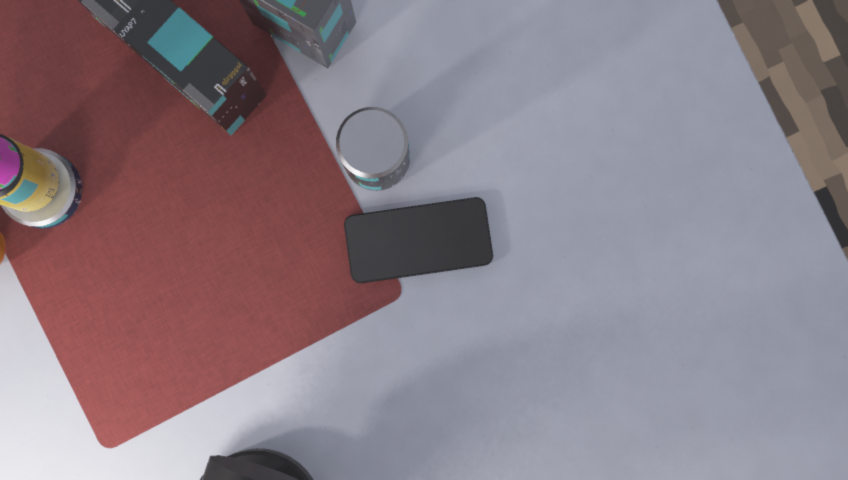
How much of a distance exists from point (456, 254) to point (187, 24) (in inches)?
14.75

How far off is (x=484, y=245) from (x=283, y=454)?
1.030 feet

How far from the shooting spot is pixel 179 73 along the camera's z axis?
121.7 cm

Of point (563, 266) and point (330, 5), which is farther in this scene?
point (563, 266)

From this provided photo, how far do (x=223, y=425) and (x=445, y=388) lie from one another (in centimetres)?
24.5

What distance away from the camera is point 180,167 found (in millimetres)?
1351

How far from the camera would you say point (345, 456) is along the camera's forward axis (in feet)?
4.344

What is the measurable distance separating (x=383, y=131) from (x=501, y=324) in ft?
0.841

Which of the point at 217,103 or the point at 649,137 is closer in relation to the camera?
the point at 217,103

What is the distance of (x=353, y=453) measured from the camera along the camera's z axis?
132.4cm

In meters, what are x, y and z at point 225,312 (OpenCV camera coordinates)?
(-0.218, 0.080, 1.337)

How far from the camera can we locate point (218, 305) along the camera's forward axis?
4.389 ft

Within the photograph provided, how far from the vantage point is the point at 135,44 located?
122.0 centimetres

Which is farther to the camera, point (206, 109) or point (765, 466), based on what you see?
point (765, 466)

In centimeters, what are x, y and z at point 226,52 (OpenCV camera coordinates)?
(-19.7, -18.7, 121.8)

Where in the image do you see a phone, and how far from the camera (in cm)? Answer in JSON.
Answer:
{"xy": [418, 240], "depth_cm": 133.4}

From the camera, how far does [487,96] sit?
4.449 ft

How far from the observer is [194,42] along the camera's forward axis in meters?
1.219
